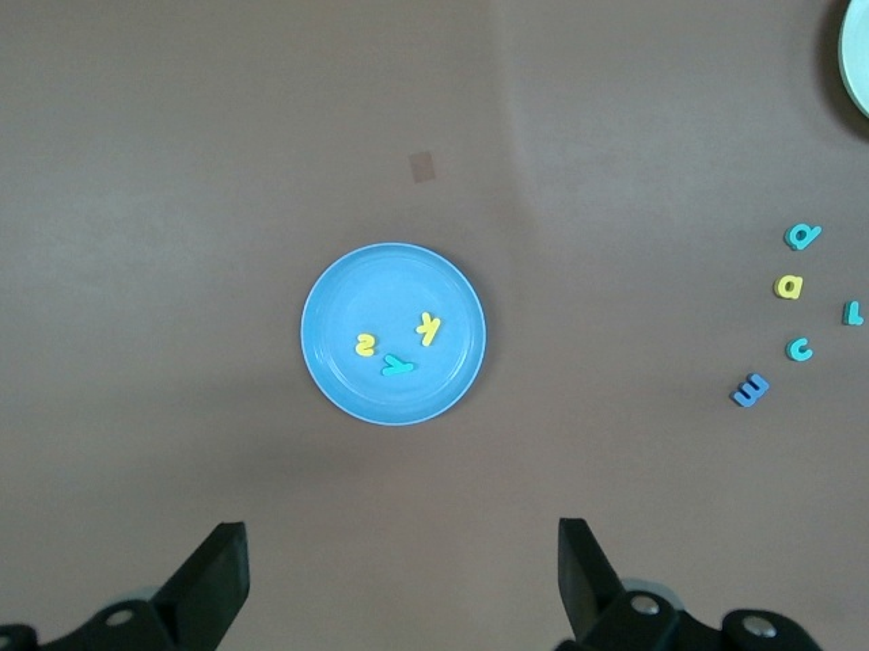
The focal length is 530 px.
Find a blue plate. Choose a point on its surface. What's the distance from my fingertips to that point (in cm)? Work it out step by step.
Where the fingertips would meet: at (405, 530), depth: about 16.4 cm
Blue plate: at (394, 324), depth: about 57.8 cm
Ahead = object depth - fingertip depth = 57.8 - 16.4 = 41.4 cm
Right of the fingertips: about -3.8 cm
Down from the fingertips: about -7.0 cm
Straight-line distance = sqrt(ahead^2 + right^2 + down^2) = sqrt(41.4^2 + (-3.8)^2 + (-7.0)^2) = 42.2 cm
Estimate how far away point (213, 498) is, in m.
0.614
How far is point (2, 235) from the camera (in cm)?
57.6
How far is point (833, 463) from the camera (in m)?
0.599
